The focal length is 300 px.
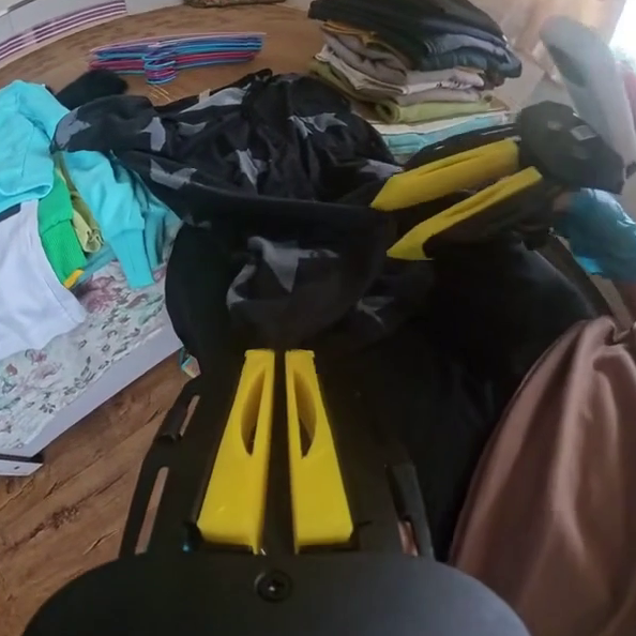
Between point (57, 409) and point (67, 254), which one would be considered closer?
point (67, 254)

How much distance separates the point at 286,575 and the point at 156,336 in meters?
0.653

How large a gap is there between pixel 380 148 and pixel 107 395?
0.866m

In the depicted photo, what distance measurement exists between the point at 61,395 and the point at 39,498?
1.741 feet

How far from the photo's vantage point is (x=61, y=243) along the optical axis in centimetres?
26.2

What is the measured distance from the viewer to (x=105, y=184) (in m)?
0.293

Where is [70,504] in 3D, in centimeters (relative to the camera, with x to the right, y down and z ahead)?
(-72.5, 54.0, 58.1)

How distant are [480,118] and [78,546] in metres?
1.918

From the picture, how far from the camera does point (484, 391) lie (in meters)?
0.218

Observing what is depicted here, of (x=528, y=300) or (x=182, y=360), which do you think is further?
(x=182, y=360)

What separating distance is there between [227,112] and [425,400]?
0.525 meters

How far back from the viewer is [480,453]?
7.25 inches

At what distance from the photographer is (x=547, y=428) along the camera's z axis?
16.2cm

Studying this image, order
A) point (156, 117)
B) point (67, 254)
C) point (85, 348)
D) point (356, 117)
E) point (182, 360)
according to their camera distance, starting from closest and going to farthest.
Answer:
point (67, 254) → point (156, 117) → point (85, 348) → point (356, 117) → point (182, 360)

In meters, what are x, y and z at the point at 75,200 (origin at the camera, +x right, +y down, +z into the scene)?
(-0.303, -0.160, 0.293)

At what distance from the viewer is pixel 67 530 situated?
1.775 ft

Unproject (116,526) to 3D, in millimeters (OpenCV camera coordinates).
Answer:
(-565, 585, 598)

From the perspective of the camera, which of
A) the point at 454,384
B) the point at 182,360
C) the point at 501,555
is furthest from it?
the point at 182,360

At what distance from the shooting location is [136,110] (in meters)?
0.341

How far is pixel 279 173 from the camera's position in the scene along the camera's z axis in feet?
1.308

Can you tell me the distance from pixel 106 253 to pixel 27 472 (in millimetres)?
838

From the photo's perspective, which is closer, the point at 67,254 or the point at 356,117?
the point at 67,254

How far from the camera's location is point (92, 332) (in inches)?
16.51
